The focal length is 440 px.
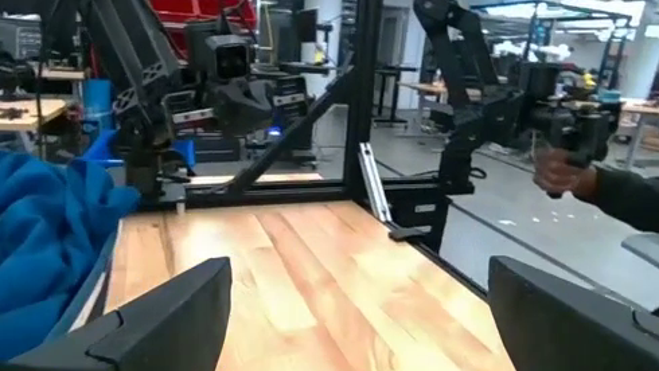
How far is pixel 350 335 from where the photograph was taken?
0.411m

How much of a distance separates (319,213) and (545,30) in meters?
5.263

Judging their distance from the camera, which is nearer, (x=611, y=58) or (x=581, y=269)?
(x=581, y=269)

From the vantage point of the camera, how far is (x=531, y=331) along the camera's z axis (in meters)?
0.088

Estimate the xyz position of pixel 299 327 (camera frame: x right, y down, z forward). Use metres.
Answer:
(-0.030, 0.138, 0.416)

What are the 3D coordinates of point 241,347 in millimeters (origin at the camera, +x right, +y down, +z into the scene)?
(-79, 145, 381)

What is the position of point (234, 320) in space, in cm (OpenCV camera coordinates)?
(-9.3, 13.2, 41.8)

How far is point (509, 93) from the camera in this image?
0.787 meters

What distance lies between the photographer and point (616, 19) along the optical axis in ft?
15.855

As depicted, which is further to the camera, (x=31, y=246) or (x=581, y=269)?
(x=581, y=269)

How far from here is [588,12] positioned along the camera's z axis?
4903 millimetres

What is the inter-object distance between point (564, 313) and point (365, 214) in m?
0.661

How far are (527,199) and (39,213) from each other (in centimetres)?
419.8

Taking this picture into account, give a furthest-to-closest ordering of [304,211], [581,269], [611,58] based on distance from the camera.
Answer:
[611,58]
[581,269]
[304,211]

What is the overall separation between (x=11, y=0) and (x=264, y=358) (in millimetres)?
5029

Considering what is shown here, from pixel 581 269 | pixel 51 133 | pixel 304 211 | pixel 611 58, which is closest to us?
pixel 304 211

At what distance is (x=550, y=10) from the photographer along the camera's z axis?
197.05 inches

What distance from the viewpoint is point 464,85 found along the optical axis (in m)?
0.830

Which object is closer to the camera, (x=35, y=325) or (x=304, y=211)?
(x=35, y=325)

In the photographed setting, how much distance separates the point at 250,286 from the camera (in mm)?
482

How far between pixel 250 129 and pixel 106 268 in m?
0.272

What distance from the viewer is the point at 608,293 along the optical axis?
235.9 cm

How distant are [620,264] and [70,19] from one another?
3.158 metres
